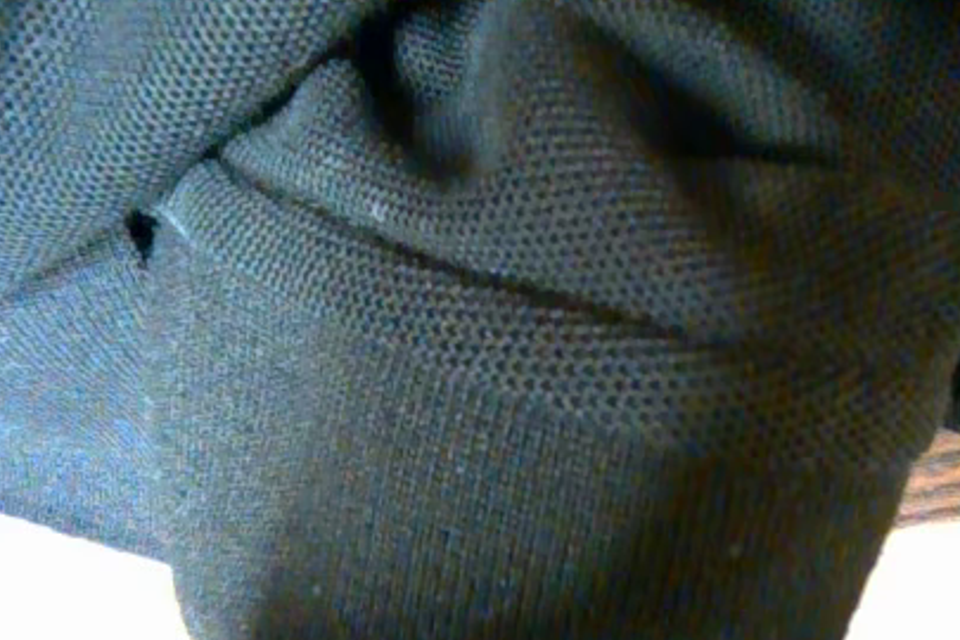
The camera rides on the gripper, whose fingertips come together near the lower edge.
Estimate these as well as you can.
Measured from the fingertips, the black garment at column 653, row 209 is 59 millimeters away.
